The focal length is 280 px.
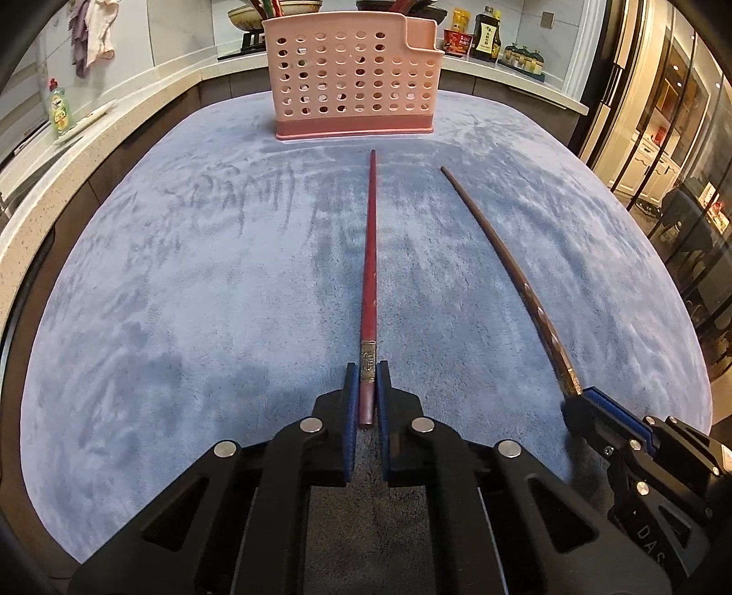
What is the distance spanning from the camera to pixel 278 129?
265mm

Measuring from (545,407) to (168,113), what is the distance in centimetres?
73.5

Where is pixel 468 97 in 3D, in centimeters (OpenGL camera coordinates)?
(20.2, 39.7, -43.2)

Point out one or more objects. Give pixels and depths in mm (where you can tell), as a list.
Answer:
- red chopstick (369,256): 168 mm
- brown chopstick (503,246): 178 mm
- white counter (91,132)
- pink perforated utensil basket (352,82): 225 mm
- blue-grey mat (206,275): 158 mm
- green soap bottle (60,109)

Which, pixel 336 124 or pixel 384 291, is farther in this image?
pixel 336 124

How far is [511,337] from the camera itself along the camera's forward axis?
5.58 inches

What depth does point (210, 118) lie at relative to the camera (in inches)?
13.42

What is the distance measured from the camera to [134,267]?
15.9 centimetres

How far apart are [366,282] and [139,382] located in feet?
0.481

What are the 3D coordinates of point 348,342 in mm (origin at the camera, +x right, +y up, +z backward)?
(-9, -23, -138)

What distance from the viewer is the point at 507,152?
0.276m

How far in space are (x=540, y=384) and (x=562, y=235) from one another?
0.139 m

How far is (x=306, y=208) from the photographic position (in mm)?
195

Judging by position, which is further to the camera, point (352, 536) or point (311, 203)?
point (311, 203)

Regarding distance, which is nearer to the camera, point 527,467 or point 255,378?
point 527,467

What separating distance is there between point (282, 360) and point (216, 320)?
4.7 centimetres

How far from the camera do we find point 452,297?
155 millimetres

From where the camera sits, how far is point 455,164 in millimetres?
243
